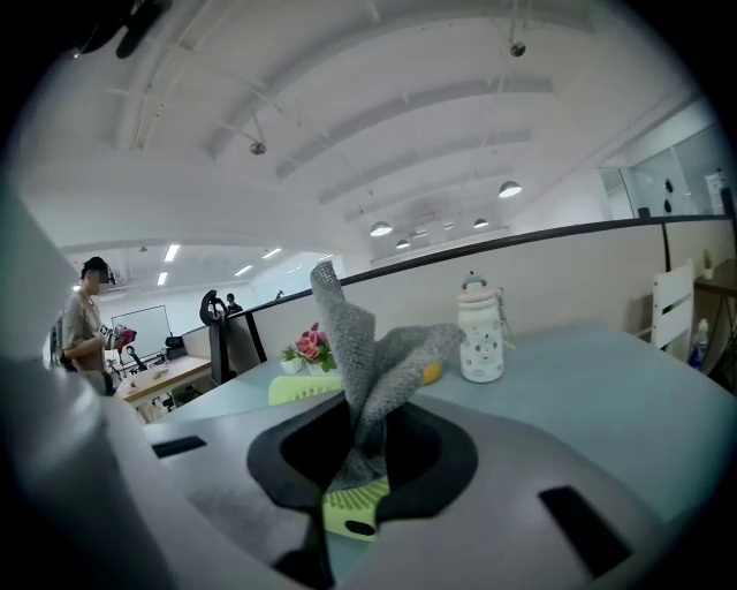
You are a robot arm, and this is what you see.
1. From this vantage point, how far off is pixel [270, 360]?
~28.2 inches
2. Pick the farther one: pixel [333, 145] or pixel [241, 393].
pixel [333, 145]
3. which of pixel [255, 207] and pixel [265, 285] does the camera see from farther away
pixel [265, 285]
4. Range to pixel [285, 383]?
~5.5 inches
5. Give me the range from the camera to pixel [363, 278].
~20.2 inches
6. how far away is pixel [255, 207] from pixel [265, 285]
~170.4 inches
